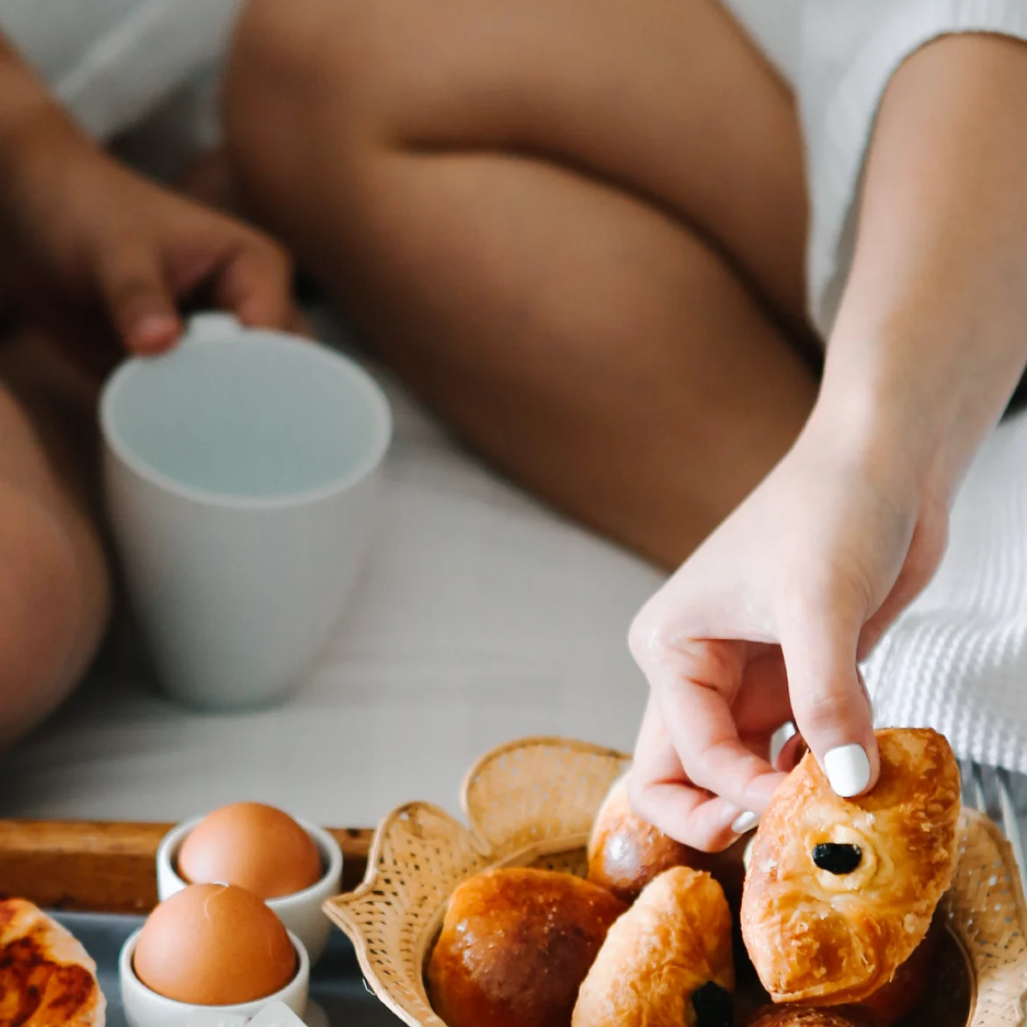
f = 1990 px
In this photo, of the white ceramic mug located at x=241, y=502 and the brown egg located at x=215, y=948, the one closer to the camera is the brown egg.
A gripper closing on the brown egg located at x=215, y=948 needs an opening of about 4 centimetres.
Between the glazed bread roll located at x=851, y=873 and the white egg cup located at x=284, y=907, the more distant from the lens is the white egg cup.
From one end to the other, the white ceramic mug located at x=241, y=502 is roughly 14 centimetres.
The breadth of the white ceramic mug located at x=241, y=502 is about 10 centimetres.
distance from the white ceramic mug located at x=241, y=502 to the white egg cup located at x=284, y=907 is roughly 17 centimetres
